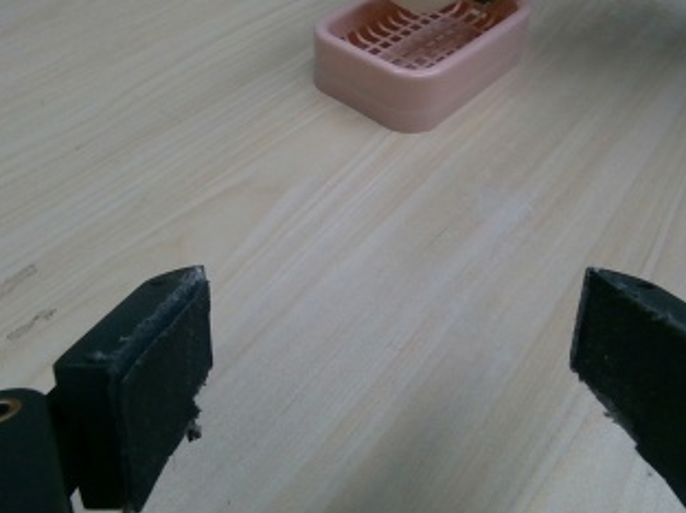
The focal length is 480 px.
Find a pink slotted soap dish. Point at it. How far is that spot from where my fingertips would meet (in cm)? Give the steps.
Where the fingertips would meet: pixel (391, 294), depth ≈ 11.4 cm
Pink slotted soap dish: pixel (413, 84), depth ≈ 24.4 cm
Ahead = object depth - fingertip depth = 24.4 - 11.4 = 13.0 cm
Right of the fingertips ≈ 2.2 cm
Down from the fingertips ≈ -10.0 cm
Distance = √(ahead² + right² + down²) = √(13.0² + 2.2² + (-10.0)²) = 16.5 cm
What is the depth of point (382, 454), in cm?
16.6
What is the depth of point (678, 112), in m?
0.279
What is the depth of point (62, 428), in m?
0.064
